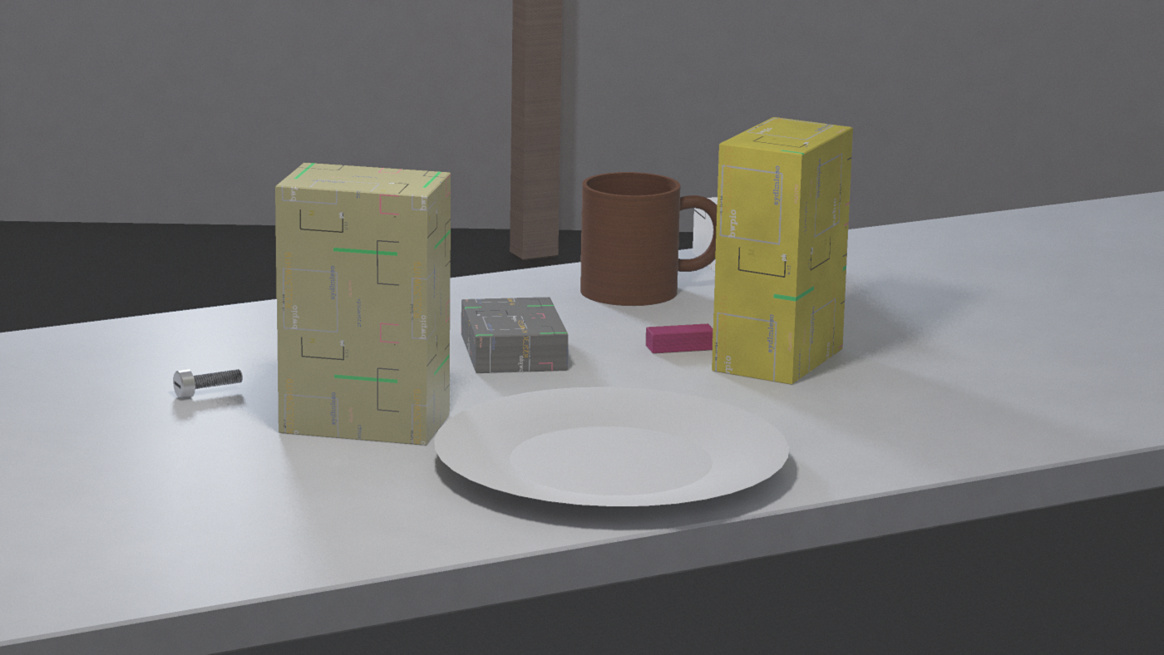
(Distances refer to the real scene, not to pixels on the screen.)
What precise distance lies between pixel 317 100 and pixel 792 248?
3.114 metres

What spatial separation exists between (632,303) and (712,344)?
0.165 metres

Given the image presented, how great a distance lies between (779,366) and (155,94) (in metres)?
3.157

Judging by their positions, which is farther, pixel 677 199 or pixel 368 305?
pixel 677 199

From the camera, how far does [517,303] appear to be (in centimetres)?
209.4

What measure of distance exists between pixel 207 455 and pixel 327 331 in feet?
0.362

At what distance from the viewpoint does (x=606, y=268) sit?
2184mm

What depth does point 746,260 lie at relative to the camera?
200.6 cm

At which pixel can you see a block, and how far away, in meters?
(679, 338), 2.078 meters

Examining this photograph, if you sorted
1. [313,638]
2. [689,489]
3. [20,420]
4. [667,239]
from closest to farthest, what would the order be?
1. [689,489]
2. [20,420]
3. [667,239]
4. [313,638]

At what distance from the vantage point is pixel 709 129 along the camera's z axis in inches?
198.58

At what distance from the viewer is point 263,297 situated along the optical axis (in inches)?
184.03

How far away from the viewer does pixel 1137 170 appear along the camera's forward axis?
5.071 meters

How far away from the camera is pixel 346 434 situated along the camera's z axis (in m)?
1.890

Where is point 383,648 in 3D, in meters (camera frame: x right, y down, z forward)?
(-0.228, 0.369, 3.349)

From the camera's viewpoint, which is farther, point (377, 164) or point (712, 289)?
point (377, 164)

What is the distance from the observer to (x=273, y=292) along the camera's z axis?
470.2 cm

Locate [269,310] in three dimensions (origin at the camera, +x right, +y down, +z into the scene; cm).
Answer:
(-23.1, -1.3, 216.0)

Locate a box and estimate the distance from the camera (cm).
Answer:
(514, 335), 202.2 cm
